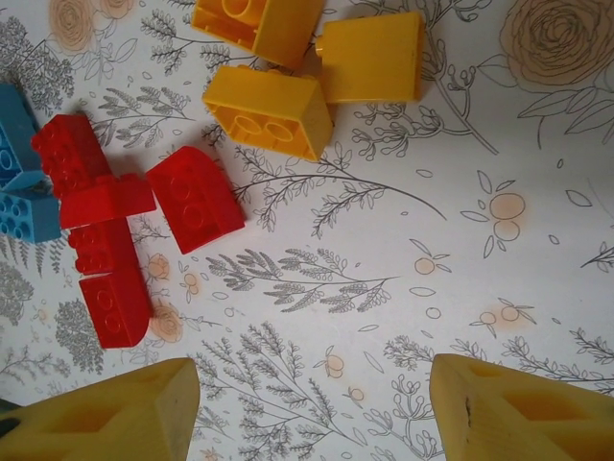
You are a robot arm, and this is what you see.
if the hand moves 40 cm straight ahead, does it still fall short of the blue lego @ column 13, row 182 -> no
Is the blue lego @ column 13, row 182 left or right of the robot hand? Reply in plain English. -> With the gripper as reference, the blue lego @ column 13, row 182 sits to the left.
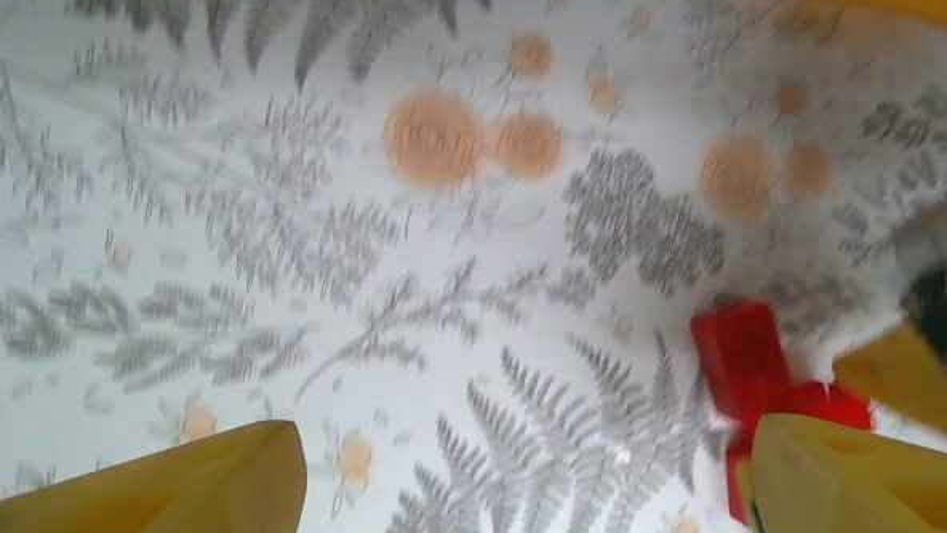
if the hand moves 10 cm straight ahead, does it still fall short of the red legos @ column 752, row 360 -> yes
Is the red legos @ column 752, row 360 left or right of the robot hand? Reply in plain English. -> With the gripper as reference, the red legos @ column 752, row 360 sits to the right.
